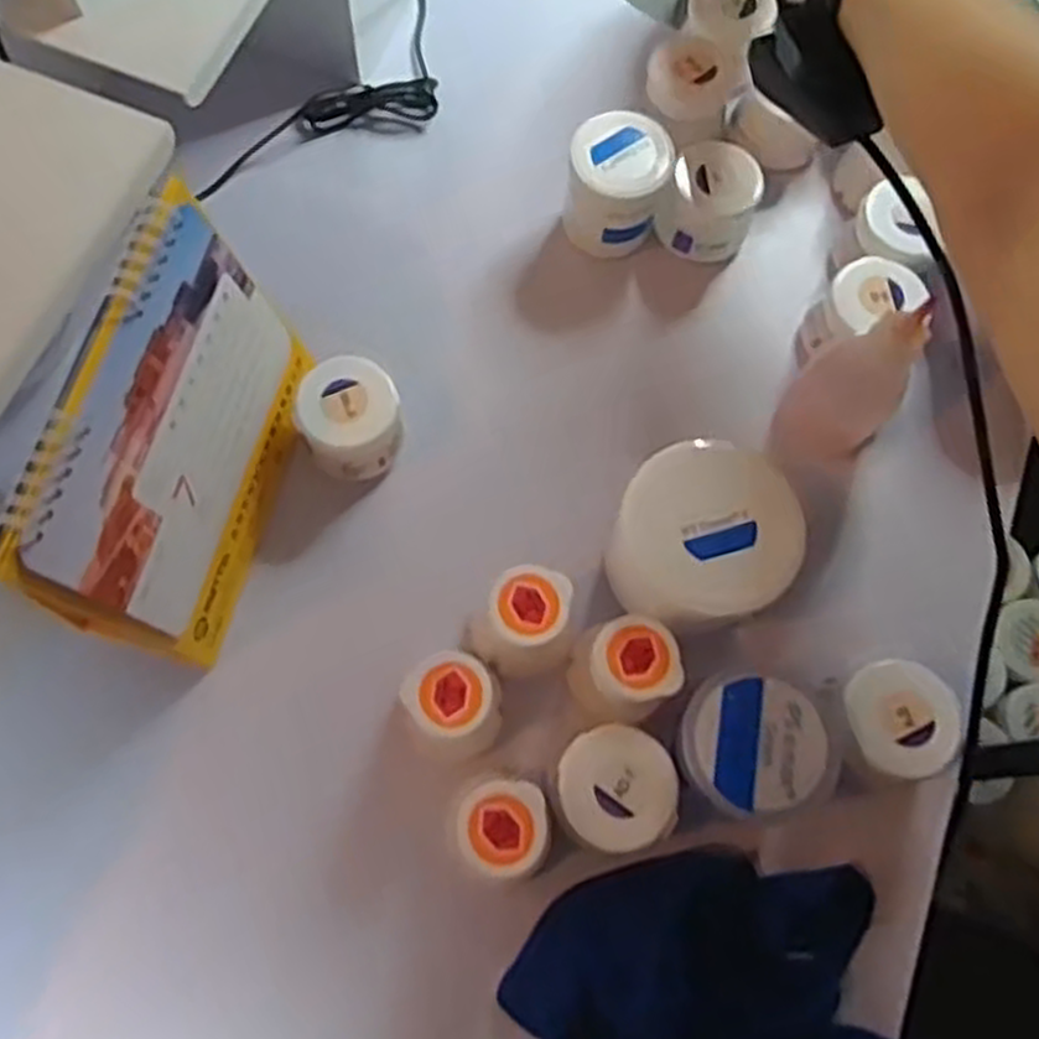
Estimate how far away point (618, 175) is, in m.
0.501
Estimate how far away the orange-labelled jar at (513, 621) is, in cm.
45.0
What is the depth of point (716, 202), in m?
0.515
